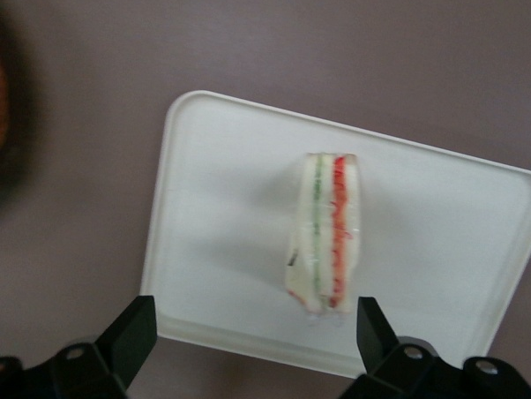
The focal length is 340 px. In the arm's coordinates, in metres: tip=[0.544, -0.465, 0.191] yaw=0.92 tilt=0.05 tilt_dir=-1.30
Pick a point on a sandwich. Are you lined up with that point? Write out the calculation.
Sandwich: at (324, 231)
Where the gripper would land: (277, 206)
Gap right in the picture ≈ 0.038 m
Gap up in the picture ≈ 0.006 m (as if seen from straight overhead; perspective puts the point's pixel below the landing spot)
Picture right, in the arm's axes = (cos(yaw), sin(yaw)) = (cos(0.92), sin(0.92)) = (0.606, 0.796)
Picture up, in the arm's axes = (-sin(yaw), cos(yaw)) = (-0.796, 0.606)
Move = gap right · picture right + gap up · picture up = 0.038 · (0.606, 0.796) + 0.006 · (-0.796, 0.606) = (0.018, 0.034) m
Target = tip + move = (0.544, -0.465) + (0.018, 0.034) = (0.562, -0.431) m
Distance to move = √(0.018² + 0.034²) = 0.038 m
Lined up (within 0.02 m)? 0.038 ≥ 0.02, so no
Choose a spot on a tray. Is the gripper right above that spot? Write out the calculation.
Tray: at (221, 241)
Where the gripper would land: (277, 206)
Gap right in the picture ≈ -0.058 m
Gap up in the picture ≈ -0.038 m
Picture right, in the arm's axes = (cos(yaw), sin(yaw)) = (cos(0.92), sin(0.92)) = (0.606, 0.796)
Picture up, in the arm's axes = (-sin(yaw), cos(yaw)) = (-0.796, 0.606)
Move = gap right · picture right + gap up · picture up = -0.058 · (0.606, 0.796) + (-0.038) · (-0.796, 0.606) = (-0.005, -0.069) m
Target = tip + move = (0.544, -0.465) + (-0.005, -0.069) = (0.539, -0.534) m
Distance to move = √((-0.005)² + (-0.069)²) = 0.069 m
Lined up (within 0.02 m)? 0.069 ≥ 0.02, so no
